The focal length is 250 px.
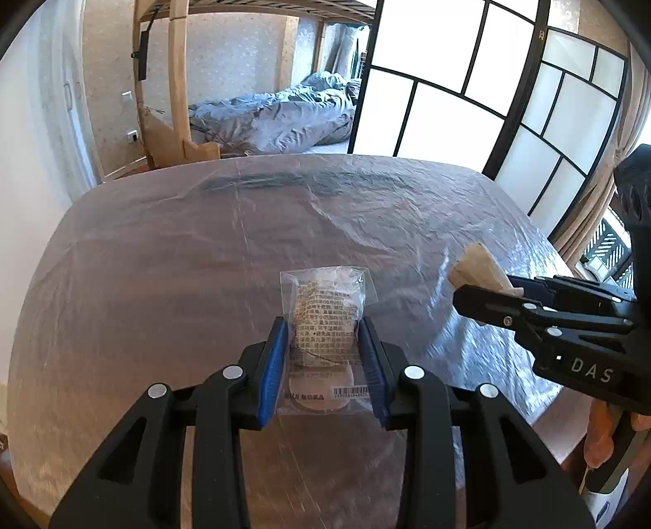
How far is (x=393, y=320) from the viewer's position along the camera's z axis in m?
0.169

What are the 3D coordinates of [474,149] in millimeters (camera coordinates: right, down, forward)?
(681, -520, 924)

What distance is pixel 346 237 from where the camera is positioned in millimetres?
217

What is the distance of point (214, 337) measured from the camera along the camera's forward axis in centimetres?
14.3

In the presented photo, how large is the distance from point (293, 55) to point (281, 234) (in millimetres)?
2924

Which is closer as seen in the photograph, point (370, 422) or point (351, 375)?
point (351, 375)

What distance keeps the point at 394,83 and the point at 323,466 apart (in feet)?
4.103

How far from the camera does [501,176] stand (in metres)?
1.435

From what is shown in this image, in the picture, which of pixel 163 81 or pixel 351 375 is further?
pixel 163 81

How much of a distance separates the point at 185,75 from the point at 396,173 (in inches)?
36.74

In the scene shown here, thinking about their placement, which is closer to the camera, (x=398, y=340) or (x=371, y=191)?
(x=398, y=340)

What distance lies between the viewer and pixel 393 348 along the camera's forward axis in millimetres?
87

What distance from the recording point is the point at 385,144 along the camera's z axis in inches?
44.66

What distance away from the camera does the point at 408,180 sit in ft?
1.006

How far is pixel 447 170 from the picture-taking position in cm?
36.2

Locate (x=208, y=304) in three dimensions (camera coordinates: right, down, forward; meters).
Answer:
(-0.079, 0.027, 0.157)

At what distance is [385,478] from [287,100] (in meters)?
2.333
